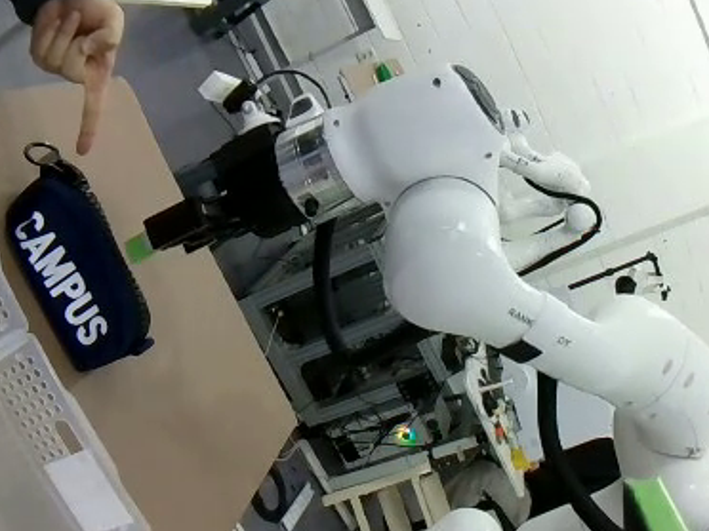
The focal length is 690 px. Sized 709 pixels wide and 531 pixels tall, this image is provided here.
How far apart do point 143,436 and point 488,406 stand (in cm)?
186.7

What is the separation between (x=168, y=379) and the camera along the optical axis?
0.82 m

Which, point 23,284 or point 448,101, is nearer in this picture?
point 448,101

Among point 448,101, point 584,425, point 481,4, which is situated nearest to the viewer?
point 448,101

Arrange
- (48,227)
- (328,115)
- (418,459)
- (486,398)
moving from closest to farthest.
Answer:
1. (328,115)
2. (48,227)
3. (486,398)
4. (418,459)

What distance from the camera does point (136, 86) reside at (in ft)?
8.92

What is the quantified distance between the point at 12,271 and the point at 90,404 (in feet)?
0.53

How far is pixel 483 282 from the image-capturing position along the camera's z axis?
51.5cm

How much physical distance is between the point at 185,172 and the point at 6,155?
81.56 inches

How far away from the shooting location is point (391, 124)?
53.8 centimetres

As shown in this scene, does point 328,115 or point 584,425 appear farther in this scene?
point 584,425

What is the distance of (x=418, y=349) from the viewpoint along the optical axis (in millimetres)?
2528

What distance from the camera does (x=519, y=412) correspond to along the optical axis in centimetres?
234.7

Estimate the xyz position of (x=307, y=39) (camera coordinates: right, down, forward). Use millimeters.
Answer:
(-292, -1347, 3970)

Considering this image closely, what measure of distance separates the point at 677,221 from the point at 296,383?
8.856ft

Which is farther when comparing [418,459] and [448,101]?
[418,459]

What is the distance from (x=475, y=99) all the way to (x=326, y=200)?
14.7 centimetres

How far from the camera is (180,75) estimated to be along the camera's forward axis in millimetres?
3081

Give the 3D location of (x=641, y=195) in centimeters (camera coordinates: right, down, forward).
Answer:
(175.1, -45.9, 399.9)

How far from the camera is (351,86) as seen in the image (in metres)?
2.24

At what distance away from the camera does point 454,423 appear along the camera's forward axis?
270.4 centimetres

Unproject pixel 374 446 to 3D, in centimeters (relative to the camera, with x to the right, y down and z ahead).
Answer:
(7.6, 73.7, 276.2)

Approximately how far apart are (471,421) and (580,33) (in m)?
2.47
